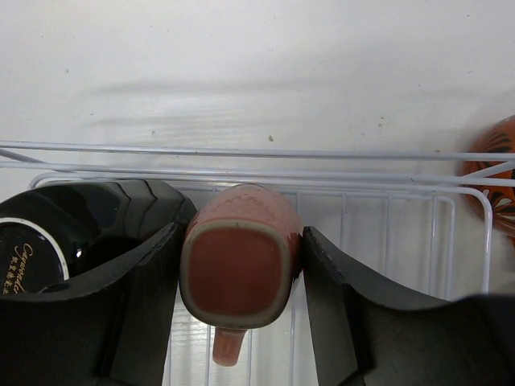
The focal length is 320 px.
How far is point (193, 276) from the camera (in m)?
0.129
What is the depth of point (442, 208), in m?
0.227
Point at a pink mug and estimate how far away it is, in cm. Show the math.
Position in the image: (240, 264)
Edge pixels: (183, 250), (289, 295)
Apparent span = √((289 − 183)² + (295 − 250)²) = 115 px
Actual span ≈ 4.7 cm
Distance from the camera = focal length × actual span / apparent span = 320 × 4.7 / 115 = 13.1 cm
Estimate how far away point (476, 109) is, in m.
0.224
